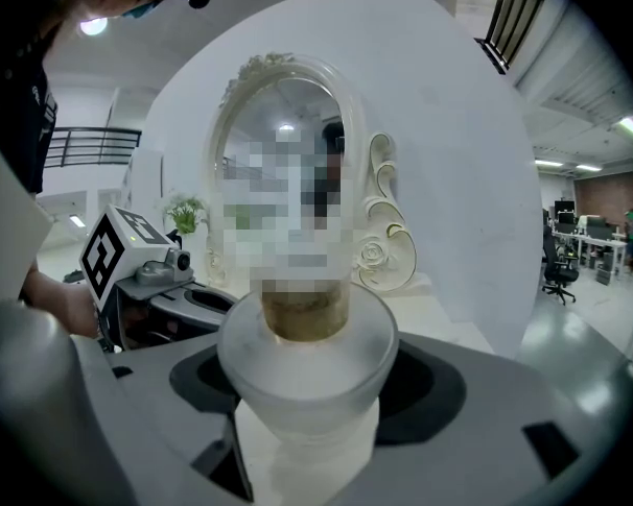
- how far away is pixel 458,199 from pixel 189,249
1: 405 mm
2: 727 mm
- 2: 727 mm
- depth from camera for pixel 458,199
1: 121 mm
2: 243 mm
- 2: 243 mm
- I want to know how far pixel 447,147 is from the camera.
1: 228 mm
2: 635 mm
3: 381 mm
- 1: 228 mm
